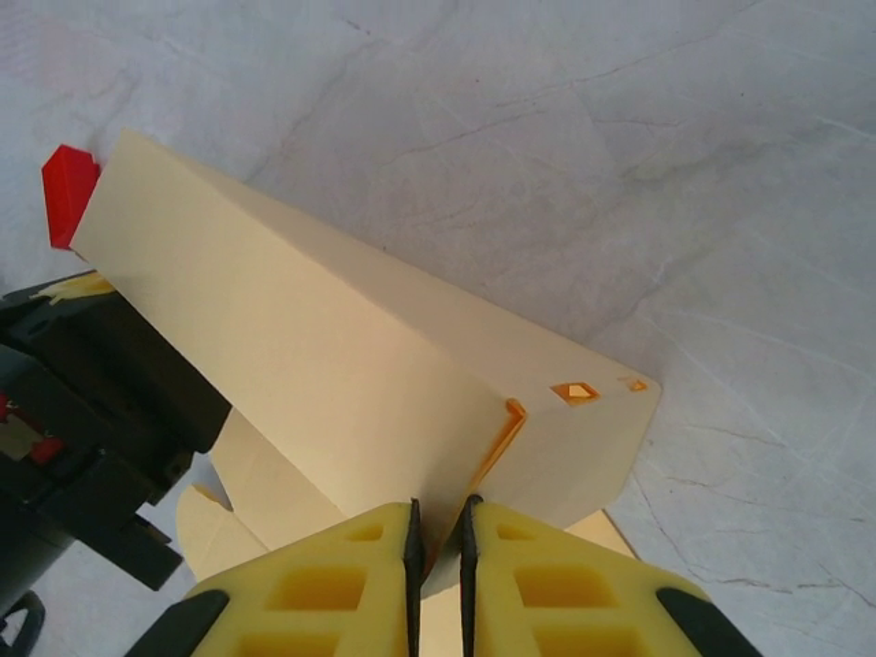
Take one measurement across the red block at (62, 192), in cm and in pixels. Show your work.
Actual span ≈ 5.9 cm
Endpoints: (48, 229), (80, 149)
Span in pixels = √((80 - 48)² + (229 - 149)²) = 86 px
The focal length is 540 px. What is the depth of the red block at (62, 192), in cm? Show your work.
Distance from the camera = focal length × actual span / span in pixels = 540 × 5.9 / 86 = 37.0 cm
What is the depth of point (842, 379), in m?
0.140
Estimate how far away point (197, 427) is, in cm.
16.8
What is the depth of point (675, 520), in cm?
16.0
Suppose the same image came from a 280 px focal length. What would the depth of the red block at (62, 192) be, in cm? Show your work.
Distance from the camera = focal length × actual span / span in pixels = 280 × 5.9 / 86 = 19.2 cm
